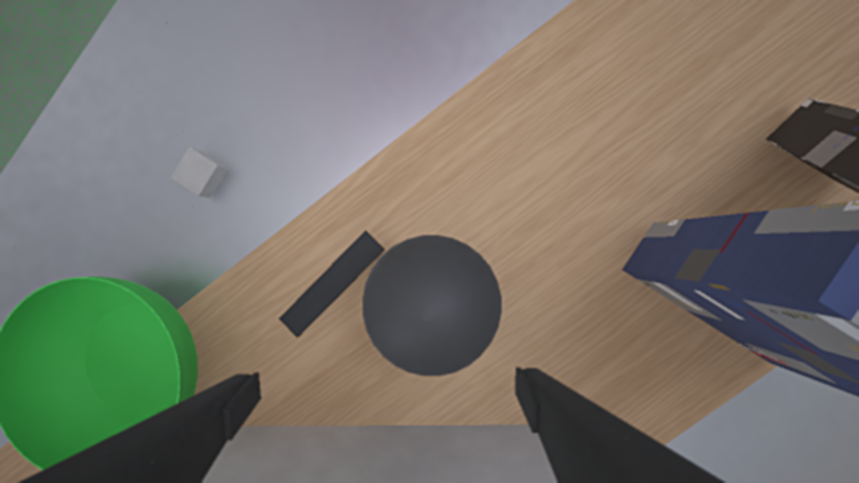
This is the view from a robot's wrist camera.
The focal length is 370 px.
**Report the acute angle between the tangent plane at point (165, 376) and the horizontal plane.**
0°

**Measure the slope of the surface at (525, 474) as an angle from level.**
90°

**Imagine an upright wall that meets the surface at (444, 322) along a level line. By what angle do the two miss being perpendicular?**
12°

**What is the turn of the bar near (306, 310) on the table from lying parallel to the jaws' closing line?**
44°

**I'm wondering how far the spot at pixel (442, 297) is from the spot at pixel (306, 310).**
114 millimetres

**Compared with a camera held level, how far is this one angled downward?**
86°

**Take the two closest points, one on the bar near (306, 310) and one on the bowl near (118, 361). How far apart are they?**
50 millimetres

